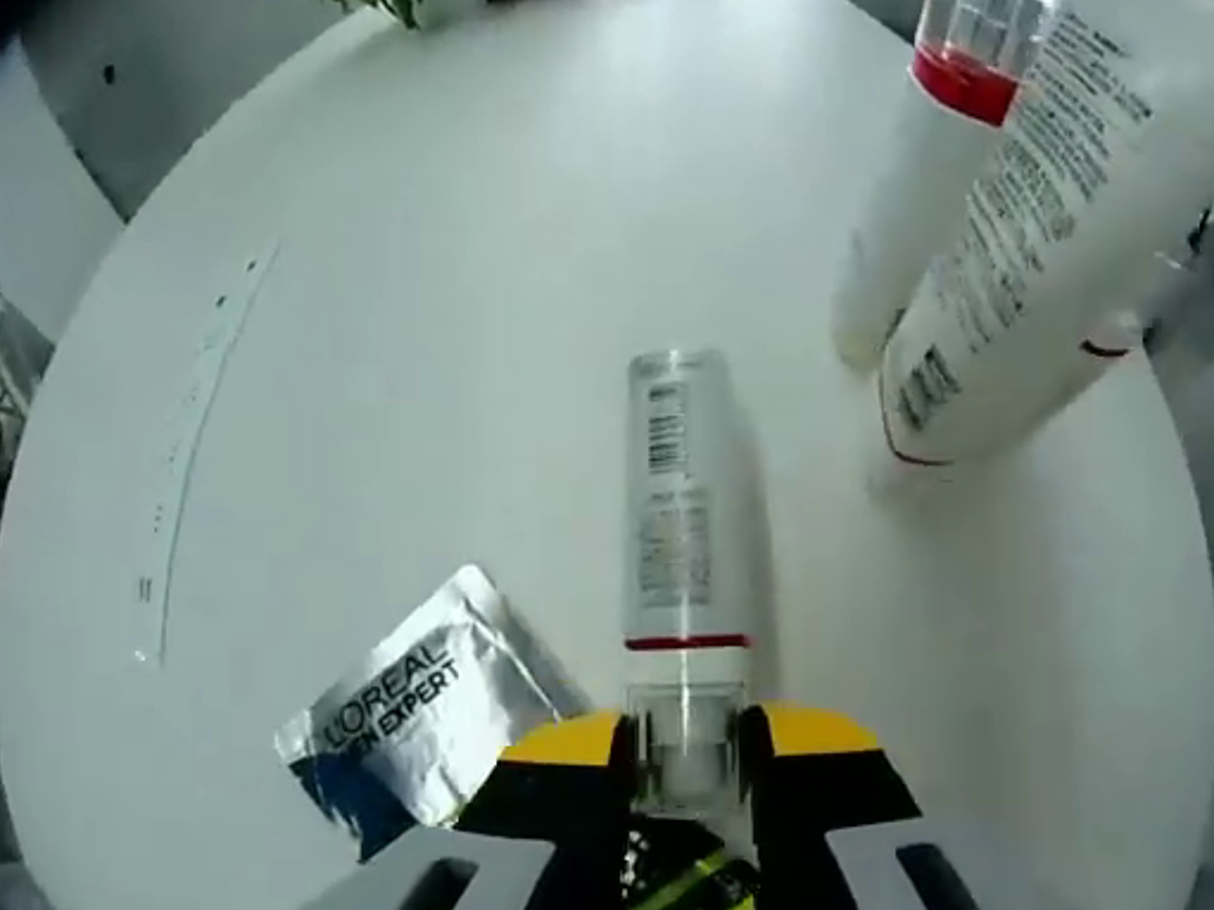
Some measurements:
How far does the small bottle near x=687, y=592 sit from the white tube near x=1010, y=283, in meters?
Roughly 0.096 meters in a straight line.
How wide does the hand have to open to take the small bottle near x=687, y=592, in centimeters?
Looks like 2.9 centimeters.
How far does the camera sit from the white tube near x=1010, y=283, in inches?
That's 3.0 inches.
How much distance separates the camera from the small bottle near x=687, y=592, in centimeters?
About 11.0 centimeters from the camera.
